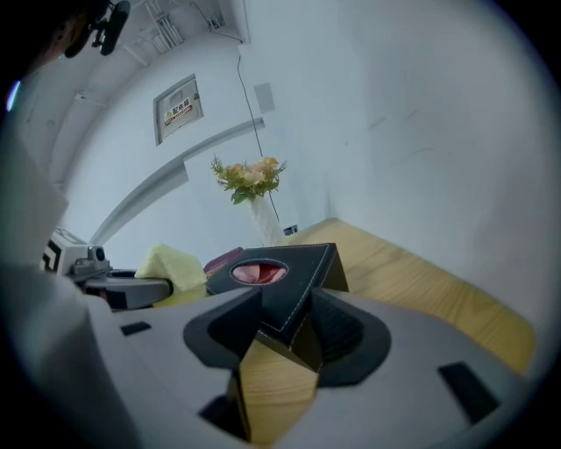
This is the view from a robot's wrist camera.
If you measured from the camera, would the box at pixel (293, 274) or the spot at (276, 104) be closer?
Closer: the box at pixel (293, 274)
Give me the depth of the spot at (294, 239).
I'd say 19.0 inches.
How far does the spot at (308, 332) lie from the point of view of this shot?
4.0 inches or so.
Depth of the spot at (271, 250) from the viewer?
The spot at (271, 250) sits about 7.9 inches away.
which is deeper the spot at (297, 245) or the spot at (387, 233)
The more distant is the spot at (387, 233).
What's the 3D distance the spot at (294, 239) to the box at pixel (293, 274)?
About 13.7 inches.
